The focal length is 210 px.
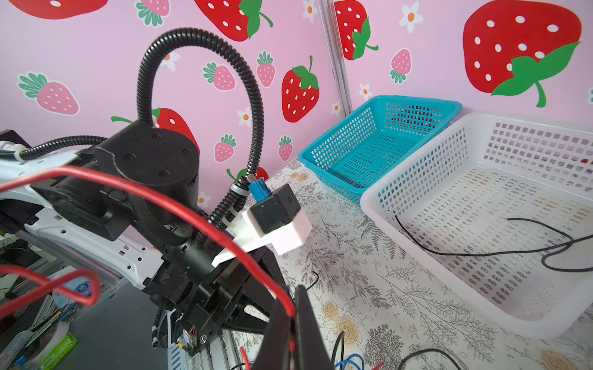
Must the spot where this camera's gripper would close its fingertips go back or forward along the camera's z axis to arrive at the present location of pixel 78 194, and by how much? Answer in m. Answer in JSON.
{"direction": "forward", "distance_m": 0.092}

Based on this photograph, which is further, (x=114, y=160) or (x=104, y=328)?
(x=104, y=328)

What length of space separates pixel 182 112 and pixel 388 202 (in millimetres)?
594

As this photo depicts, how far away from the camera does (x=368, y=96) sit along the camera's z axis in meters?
0.783

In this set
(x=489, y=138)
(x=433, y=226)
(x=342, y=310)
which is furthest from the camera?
(x=489, y=138)

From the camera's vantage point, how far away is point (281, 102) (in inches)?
29.48

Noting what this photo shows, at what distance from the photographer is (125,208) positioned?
0.207m

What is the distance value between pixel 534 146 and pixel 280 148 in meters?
0.659

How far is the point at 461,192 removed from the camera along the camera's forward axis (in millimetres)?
438

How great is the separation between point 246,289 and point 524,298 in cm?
38.9

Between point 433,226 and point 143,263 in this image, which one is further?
point 433,226

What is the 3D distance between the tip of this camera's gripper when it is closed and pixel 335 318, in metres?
0.335

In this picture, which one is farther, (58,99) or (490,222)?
(58,99)

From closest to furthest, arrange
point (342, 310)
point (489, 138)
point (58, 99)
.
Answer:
1. point (342, 310)
2. point (489, 138)
3. point (58, 99)

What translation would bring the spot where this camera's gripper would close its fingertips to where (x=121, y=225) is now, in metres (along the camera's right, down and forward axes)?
(-0.175, -0.006, 0.119)

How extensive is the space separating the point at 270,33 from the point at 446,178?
622mm

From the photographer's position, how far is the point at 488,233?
1.194 feet

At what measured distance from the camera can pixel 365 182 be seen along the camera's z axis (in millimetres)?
566

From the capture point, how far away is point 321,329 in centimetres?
36.3

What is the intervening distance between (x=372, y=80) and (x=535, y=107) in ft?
1.369

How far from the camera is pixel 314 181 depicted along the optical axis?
2.150 ft

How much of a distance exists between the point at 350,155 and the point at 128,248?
594 millimetres

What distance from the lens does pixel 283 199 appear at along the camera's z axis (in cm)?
15.8

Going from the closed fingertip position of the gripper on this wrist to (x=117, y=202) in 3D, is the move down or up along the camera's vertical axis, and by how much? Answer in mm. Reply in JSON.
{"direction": "up", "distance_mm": 31}

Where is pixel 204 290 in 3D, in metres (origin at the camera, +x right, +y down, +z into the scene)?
(-0.075, 0.088, 0.176)

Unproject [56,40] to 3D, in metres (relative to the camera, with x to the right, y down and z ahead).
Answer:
(-0.507, -0.281, 0.444)

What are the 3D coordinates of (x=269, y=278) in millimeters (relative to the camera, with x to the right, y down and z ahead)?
(-10, 39, 87)
